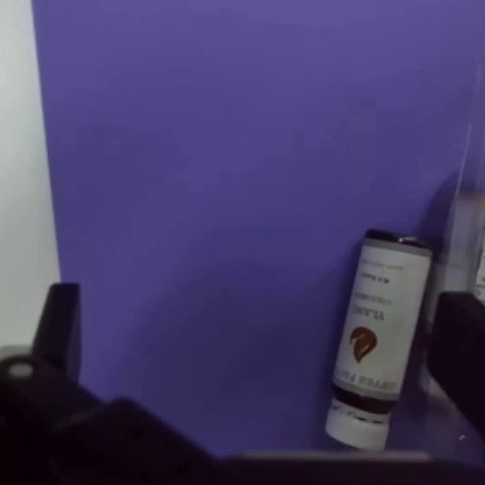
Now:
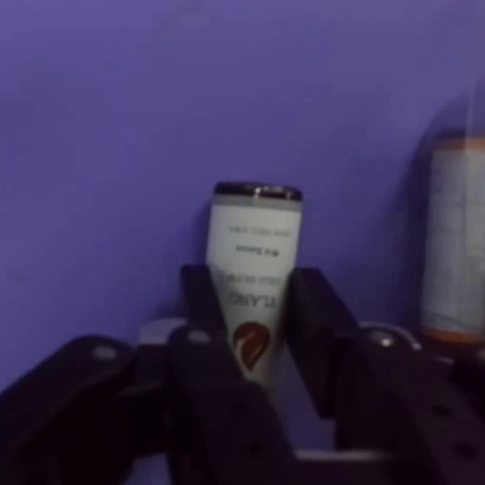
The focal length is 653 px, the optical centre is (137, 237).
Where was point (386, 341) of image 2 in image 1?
on the gripper
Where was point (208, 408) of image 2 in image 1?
on the gripper
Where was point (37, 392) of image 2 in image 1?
on the gripper
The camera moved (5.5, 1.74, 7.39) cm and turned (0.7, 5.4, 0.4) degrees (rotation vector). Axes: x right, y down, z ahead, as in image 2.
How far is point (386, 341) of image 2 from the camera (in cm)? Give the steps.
Match in image 1: it moves with the camera, so can't triangulate
Estimated depth ≈ 12.8 cm
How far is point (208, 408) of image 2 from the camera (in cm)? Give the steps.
Match in image 1: it moves with the camera, so can't triangulate
Estimated depth ≈ 9.7 cm
